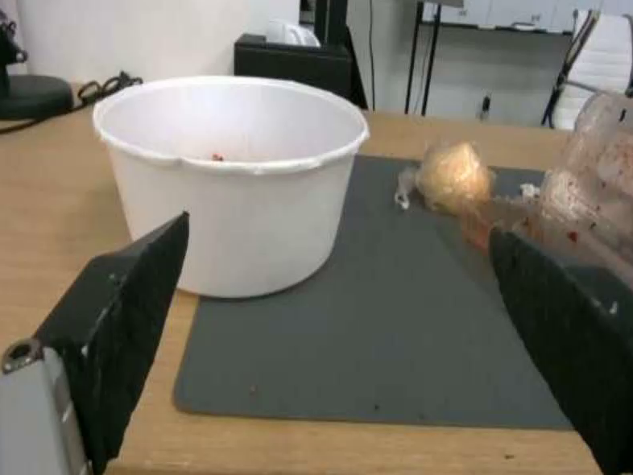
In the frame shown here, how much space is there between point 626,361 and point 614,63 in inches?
118.12

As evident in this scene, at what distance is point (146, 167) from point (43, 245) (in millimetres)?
160

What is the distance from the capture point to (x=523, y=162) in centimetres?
64.0

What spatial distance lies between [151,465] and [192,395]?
3.7 centimetres

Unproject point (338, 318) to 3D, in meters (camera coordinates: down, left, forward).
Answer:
(0.046, -0.017, 0.302)

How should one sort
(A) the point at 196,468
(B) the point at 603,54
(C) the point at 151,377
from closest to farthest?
(A) the point at 196,468, (C) the point at 151,377, (B) the point at 603,54

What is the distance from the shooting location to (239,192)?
25.6 centimetres

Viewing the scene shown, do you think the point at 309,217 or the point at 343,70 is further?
the point at 343,70

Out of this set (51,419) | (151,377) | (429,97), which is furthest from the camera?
(429,97)

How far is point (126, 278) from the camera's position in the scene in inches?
3.52

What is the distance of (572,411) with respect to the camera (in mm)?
92

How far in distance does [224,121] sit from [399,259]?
0.22 metres

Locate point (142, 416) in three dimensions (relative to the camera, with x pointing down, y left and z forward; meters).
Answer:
(0.079, 0.102, 0.227)

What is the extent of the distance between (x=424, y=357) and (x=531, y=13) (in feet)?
10.13

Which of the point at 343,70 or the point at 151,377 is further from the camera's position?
the point at 343,70

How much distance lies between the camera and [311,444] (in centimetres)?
22.5

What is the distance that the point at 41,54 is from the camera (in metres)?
0.76

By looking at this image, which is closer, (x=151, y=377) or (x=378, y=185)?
(x=151, y=377)

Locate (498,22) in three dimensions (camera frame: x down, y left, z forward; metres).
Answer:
(-1.119, -1.265, 2.732)

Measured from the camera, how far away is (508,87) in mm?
3096

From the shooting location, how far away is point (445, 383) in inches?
10.42

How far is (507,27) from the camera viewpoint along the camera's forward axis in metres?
2.74

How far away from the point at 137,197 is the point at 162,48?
581 millimetres
